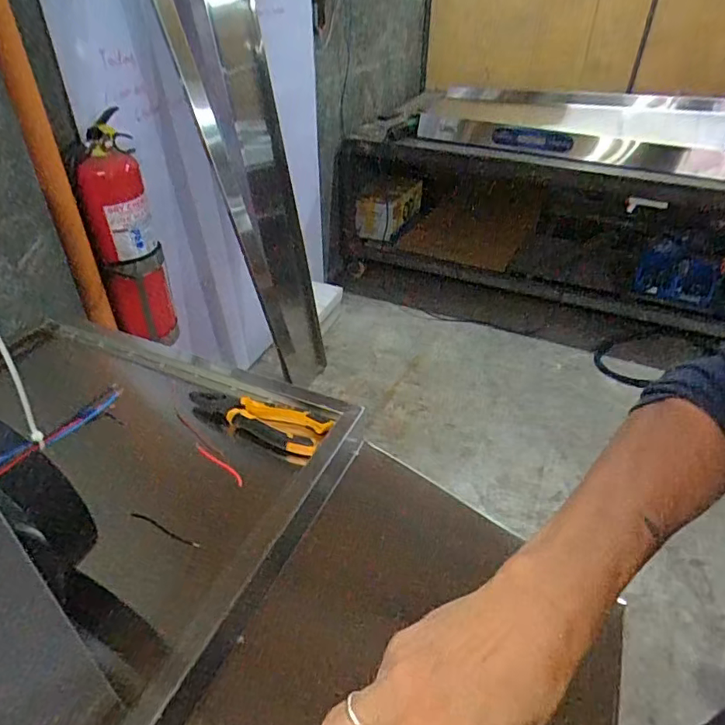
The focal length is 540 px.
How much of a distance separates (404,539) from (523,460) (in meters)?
1.35

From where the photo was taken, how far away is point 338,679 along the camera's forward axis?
1.741 ft

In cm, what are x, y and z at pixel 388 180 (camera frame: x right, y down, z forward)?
(12.3, -86.2, 253.9)

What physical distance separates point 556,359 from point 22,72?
6.500 feet

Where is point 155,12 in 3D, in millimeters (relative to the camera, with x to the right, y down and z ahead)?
(-502, -850, 1302)

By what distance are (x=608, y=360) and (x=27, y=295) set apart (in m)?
2.03

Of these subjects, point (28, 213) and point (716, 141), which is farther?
point (716, 141)

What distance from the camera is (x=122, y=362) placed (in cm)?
68.6

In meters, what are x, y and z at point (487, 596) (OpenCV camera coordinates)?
(0.068, 0.129, 0.295)

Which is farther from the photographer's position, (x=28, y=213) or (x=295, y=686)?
(x=28, y=213)

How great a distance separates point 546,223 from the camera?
2.21 meters

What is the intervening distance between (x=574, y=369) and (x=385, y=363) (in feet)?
2.52

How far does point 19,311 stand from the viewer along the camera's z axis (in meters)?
1.08

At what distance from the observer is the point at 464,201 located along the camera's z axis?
2340mm

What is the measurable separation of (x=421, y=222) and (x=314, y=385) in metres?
0.94

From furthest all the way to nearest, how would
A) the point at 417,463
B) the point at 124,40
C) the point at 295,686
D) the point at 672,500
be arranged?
1. the point at 417,463
2. the point at 124,40
3. the point at 295,686
4. the point at 672,500

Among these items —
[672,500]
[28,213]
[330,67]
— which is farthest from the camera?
[330,67]

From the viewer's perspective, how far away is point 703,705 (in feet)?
4.04

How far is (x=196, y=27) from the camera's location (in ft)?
4.96

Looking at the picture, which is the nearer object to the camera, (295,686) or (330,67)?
(295,686)

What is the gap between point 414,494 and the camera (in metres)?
0.62

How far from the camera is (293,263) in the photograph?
2.23 metres

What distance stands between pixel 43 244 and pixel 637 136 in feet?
7.27
